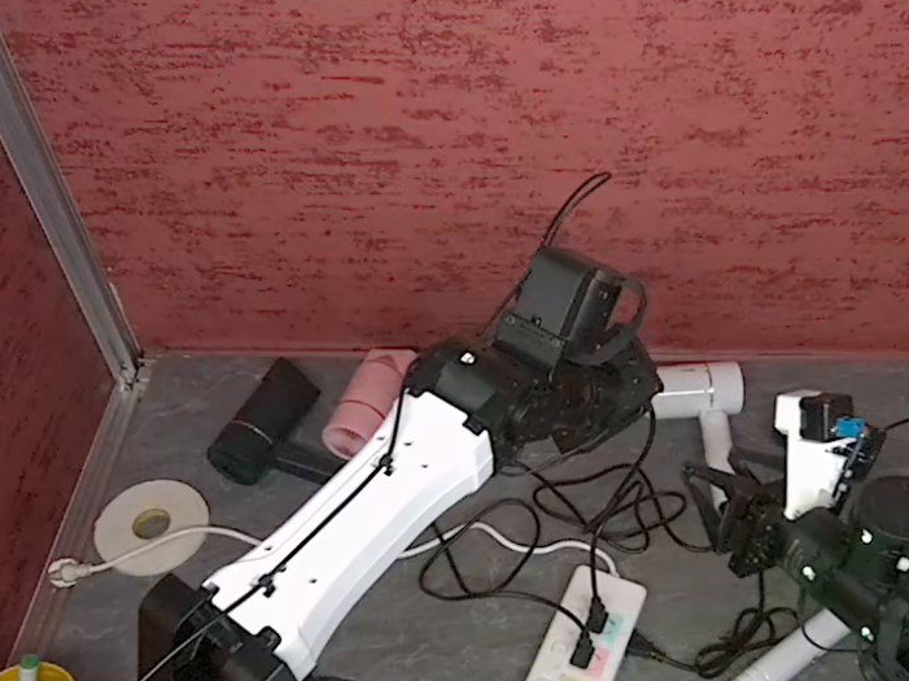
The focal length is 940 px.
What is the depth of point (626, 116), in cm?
98.9
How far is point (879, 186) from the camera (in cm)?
105.8
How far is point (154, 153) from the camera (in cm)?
103.6
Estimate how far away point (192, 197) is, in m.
1.078
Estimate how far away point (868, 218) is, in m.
1.090
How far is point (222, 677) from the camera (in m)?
0.476
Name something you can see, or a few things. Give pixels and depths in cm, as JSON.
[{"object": "black hair dryer", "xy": [248, 444], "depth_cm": 107.4}, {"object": "white tape roll", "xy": [136, 511], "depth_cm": 107.2}]
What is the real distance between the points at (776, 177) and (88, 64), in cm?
73.5
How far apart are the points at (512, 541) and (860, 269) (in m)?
0.544
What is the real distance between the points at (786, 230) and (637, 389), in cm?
48.2
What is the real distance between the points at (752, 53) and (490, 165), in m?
0.295
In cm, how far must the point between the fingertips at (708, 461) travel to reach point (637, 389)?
10.4
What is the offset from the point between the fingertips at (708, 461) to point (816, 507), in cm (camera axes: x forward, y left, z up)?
-8.9, -6.3, -3.3
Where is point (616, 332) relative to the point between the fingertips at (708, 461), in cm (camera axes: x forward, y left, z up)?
-5.4, 8.2, 10.1
